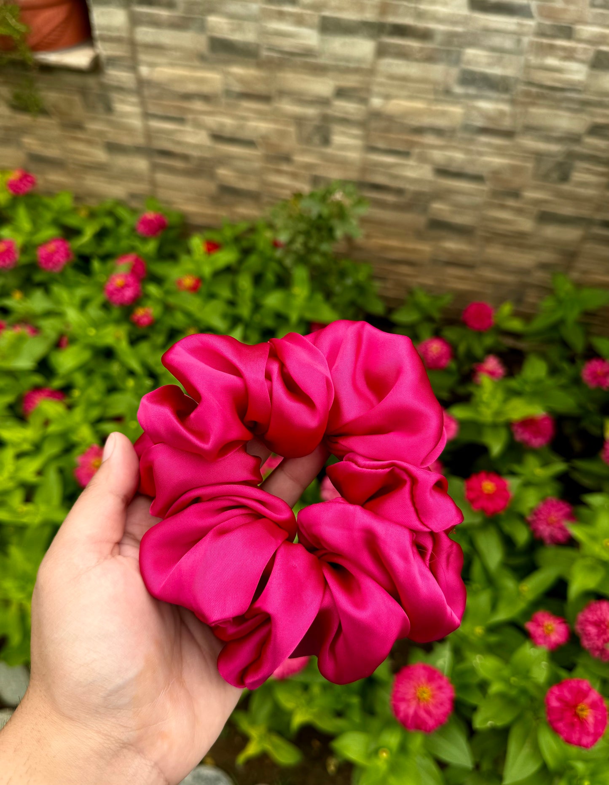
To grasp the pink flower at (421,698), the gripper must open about 4.7 cm.
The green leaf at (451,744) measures 3.0 cm across.
